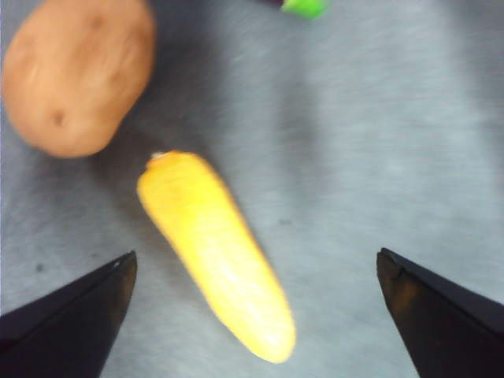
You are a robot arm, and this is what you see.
Query: The yellow vegetable at column 187, row 201 length? Measure in inches. Digits only.
Result: 5.3
Query: Is the yellow vegetable at column 187, row 201 more than 2.7 inches wide, edge to edge? (Y/N)
Result: N
Query: Depth to the yellow vegetable at column 187, row 201, please. Measure in inches. Digits only.
Result: 7.5
Query: In three-dimensional space, how far apart are the potato at column 79, row 59 and the yellow vegetable at column 187, row 201? Measure in inches. Digits only.
Result: 3.4
